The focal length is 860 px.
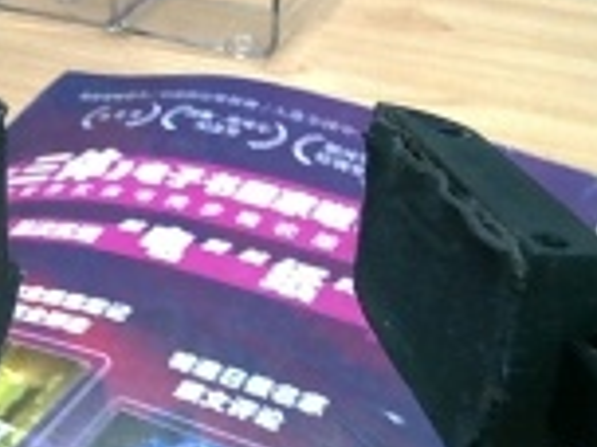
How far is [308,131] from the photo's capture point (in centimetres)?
24.8

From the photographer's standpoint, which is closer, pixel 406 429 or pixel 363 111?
pixel 406 429

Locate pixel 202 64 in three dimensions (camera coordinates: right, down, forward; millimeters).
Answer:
(-42, -70, 369)

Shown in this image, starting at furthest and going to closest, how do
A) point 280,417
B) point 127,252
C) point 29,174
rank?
point 29,174, point 127,252, point 280,417

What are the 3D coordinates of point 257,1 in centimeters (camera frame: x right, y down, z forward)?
(-2.1, -11.0, 41.9)

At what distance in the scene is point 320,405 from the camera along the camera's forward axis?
17.5 cm

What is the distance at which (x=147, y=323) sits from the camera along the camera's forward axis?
18.6 centimetres

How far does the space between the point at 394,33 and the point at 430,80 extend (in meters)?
0.042

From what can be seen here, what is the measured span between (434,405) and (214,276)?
0.356ft

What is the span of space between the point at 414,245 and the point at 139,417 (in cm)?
8.9

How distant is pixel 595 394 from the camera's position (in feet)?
0.262

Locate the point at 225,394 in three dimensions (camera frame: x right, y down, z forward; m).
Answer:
(-0.015, 0.034, 0.174)

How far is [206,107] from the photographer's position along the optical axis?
0.257 meters

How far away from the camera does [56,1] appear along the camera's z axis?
0.408 meters

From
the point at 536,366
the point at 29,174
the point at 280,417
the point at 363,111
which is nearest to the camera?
the point at 536,366

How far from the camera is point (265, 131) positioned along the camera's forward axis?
0.247m

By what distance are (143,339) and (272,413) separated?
3.2 centimetres

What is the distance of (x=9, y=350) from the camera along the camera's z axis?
178 millimetres

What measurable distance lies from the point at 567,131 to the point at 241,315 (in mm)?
195

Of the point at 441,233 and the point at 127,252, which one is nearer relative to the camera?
the point at 441,233

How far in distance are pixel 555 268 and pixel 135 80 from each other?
0.217 meters

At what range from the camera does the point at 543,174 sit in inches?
9.38
